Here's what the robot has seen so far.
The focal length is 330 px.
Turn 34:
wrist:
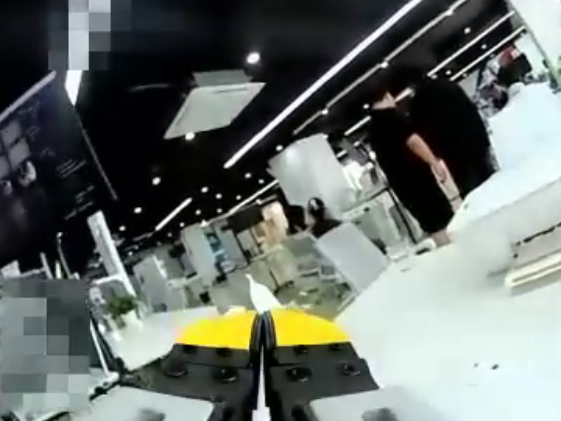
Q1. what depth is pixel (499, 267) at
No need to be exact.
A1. Roughly 0.6 m

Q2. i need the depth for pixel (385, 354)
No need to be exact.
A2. Roughly 0.6 m

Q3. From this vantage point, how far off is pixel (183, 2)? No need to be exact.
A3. Roughly 2.1 m

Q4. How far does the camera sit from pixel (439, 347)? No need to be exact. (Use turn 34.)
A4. Roughly 0.5 m

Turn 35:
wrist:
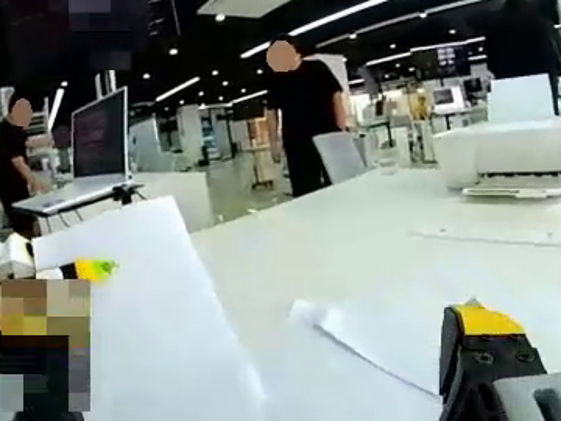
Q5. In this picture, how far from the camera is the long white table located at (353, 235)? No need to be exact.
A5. Roughly 0.6 m

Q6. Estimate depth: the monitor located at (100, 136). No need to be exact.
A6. Roughly 0.8 m

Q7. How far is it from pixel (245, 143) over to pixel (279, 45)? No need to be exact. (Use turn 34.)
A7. Roughly 2.0 m

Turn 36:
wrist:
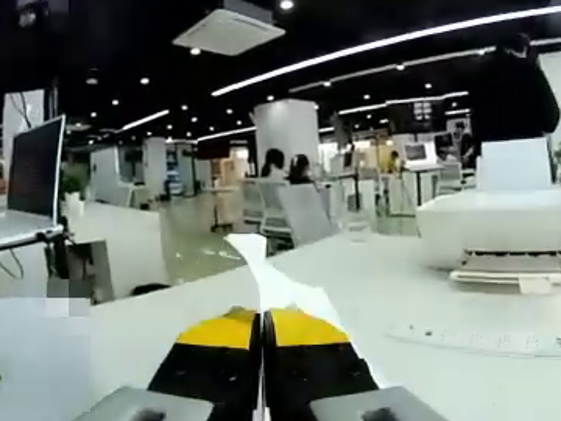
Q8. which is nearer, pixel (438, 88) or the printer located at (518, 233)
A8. The printer located at (518, 233)

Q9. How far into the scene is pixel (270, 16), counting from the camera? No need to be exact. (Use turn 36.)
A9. Roughly 3.1 m

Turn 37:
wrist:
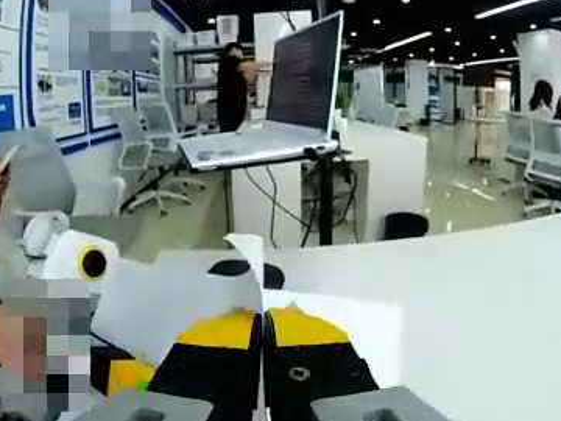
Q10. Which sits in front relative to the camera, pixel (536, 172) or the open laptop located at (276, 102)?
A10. The open laptop located at (276, 102)

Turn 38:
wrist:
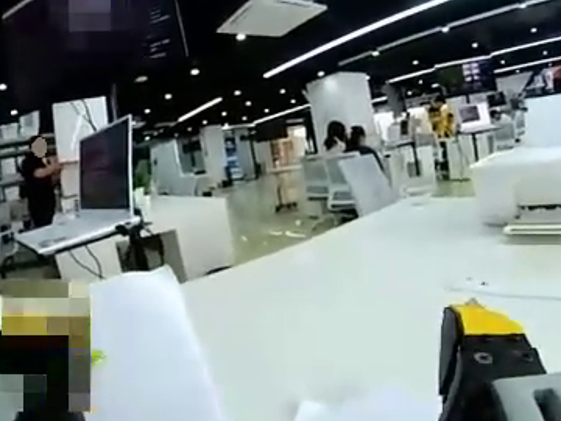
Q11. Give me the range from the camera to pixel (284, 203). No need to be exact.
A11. Roughly 5.6 m

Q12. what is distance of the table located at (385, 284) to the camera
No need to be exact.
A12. Roughly 0.5 m

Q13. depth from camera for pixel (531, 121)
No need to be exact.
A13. Roughly 0.7 m

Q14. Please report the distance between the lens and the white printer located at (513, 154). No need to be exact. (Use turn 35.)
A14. Roughly 0.6 m

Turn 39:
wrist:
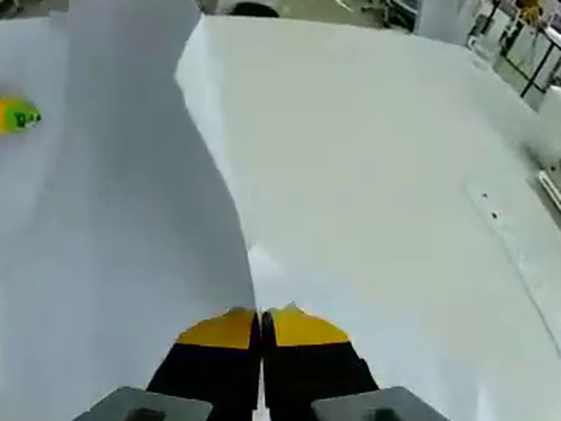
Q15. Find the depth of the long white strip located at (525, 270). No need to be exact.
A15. Roughly 0.3 m

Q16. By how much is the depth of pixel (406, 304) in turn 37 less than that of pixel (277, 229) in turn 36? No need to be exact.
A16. 2.9 m

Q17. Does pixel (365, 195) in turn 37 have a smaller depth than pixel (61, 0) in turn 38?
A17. No

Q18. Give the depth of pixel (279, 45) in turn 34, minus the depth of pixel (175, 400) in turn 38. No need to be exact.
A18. 3.0 m

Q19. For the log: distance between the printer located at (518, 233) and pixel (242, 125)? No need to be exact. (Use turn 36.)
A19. Roughly 5.0 m

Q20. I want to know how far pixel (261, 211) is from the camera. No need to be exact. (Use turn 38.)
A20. Roughly 5.6 m

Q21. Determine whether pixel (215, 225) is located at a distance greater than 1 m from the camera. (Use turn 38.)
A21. Yes

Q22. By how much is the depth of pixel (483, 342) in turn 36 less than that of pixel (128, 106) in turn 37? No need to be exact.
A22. 2.6 m

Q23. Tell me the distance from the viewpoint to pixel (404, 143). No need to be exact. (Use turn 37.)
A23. Roughly 1.9 m

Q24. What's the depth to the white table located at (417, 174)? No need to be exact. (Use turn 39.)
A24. Roughly 0.4 m

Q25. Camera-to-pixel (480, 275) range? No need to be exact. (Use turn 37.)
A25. Roughly 0.4 m

